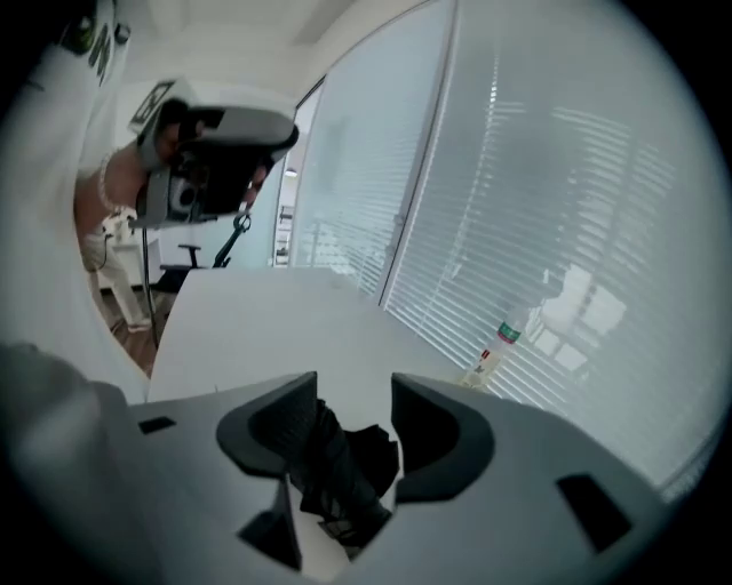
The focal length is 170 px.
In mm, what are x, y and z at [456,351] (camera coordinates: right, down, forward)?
(246, 162, 419)

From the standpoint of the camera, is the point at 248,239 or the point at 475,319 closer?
the point at 475,319

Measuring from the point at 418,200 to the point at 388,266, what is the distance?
23.2 centimetres

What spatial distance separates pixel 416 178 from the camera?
47.7 centimetres

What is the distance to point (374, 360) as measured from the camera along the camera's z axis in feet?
1.239

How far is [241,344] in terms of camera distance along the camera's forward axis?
0.312m

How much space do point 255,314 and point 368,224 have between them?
50.5 centimetres

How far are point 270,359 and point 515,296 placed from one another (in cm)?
54.6

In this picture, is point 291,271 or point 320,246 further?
point 320,246

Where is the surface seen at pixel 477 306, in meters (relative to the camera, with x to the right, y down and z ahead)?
(0.286, 0.040, 0.394)

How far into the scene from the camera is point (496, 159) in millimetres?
295

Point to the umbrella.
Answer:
(332, 456)

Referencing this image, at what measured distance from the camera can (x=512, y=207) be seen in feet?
0.976

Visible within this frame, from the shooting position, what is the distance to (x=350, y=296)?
0.619 m

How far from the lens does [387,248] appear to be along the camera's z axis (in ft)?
1.830

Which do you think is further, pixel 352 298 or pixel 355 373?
pixel 352 298

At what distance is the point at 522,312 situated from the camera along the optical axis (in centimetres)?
26.1

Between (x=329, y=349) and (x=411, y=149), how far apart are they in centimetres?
65.5

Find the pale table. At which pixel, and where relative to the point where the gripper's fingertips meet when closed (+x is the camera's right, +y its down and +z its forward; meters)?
(252,320), offset (-0.275, 0.021, 0.277)
